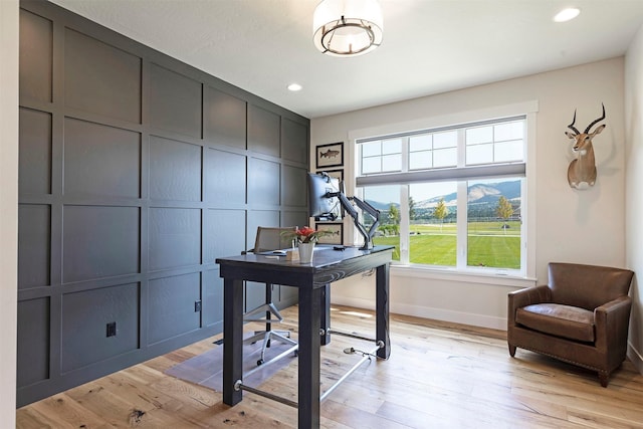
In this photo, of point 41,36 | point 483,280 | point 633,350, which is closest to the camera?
point 41,36

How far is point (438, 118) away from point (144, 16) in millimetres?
3174

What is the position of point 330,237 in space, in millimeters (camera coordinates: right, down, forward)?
(126, 342, 4836)

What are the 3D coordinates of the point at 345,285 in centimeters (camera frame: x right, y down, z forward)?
(34, 103, 470)

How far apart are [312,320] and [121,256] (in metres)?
1.80

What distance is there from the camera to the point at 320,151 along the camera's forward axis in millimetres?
4930

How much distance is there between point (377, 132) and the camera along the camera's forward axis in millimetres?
4434

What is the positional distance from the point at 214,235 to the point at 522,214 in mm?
3388

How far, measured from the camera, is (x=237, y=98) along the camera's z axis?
3.81m

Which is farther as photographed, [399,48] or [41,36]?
[399,48]

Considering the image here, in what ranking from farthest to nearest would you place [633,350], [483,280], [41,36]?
[483,280] → [633,350] → [41,36]

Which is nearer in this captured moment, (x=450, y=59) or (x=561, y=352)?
(x=561, y=352)

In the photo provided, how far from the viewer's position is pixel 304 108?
4.54 meters

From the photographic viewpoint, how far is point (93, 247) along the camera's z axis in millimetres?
2512

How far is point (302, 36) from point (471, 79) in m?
2.00

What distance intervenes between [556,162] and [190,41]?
3.70 metres

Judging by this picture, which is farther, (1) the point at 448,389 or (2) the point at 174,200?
(2) the point at 174,200

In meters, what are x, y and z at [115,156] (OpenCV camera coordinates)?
(-1.68, -0.47, 2.66)

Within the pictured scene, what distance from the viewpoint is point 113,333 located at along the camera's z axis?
2627mm

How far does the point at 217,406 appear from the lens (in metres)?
2.17

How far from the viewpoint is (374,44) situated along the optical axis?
7.00 ft

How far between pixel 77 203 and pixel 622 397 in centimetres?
411

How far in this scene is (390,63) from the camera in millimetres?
3203
